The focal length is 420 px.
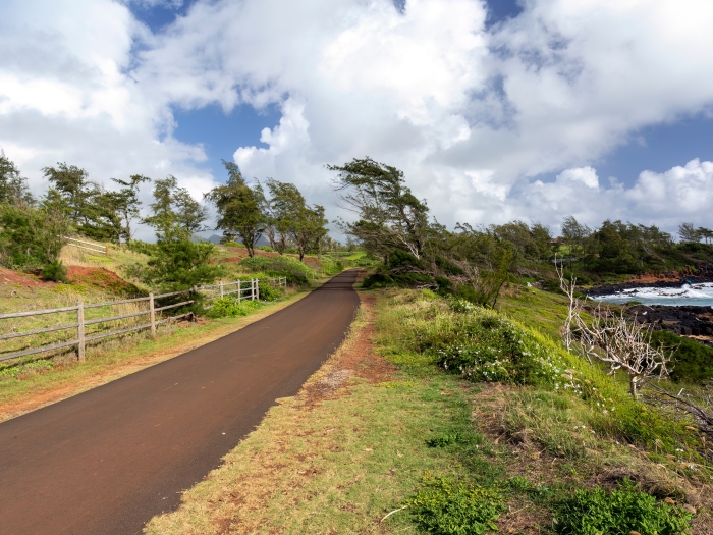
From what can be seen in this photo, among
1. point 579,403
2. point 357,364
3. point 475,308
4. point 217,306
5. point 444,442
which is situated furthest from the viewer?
point 217,306

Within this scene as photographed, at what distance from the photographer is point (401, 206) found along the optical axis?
2974cm

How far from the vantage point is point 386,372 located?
341 inches

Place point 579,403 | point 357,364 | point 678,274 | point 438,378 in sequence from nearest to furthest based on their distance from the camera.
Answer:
point 579,403 < point 438,378 < point 357,364 < point 678,274

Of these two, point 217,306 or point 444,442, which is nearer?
point 444,442

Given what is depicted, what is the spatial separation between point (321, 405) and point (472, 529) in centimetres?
374

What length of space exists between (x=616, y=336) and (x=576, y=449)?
13.4ft

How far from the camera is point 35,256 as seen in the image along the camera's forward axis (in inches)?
834

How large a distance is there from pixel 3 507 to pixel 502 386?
6582 mm

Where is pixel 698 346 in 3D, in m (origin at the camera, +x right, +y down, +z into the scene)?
(11.94, 2.79, 14.60)

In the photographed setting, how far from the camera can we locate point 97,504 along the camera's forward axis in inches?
151

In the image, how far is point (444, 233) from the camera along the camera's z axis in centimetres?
3177

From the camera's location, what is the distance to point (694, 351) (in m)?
14.2

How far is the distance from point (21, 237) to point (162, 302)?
462 inches

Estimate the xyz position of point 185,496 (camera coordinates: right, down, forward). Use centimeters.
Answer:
(-167, 225, 399)

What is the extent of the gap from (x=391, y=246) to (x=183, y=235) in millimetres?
17917

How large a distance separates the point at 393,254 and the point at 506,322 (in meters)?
19.3

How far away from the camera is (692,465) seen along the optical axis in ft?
12.5

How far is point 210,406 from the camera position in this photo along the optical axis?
6619mm

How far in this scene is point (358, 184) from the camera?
99.6ft

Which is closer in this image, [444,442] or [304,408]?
[444,442]

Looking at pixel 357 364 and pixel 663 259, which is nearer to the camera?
pixel 357 364

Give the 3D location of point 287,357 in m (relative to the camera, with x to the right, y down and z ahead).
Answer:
(-1.68, 2.20, 10.12)
